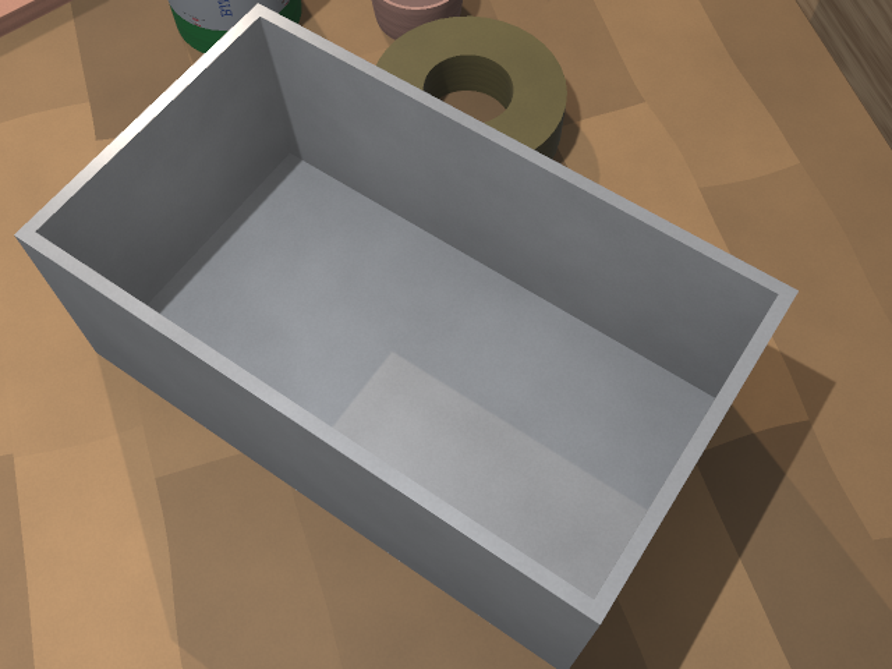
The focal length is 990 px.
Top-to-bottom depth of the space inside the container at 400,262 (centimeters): 7 cm
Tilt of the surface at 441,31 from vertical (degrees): 90°
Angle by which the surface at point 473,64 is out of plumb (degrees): 0°
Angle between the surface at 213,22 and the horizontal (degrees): 89°
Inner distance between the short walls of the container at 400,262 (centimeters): 17 cm
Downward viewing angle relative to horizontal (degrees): 63°
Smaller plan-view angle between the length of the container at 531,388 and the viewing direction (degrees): 56°
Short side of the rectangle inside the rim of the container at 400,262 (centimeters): 9 cm
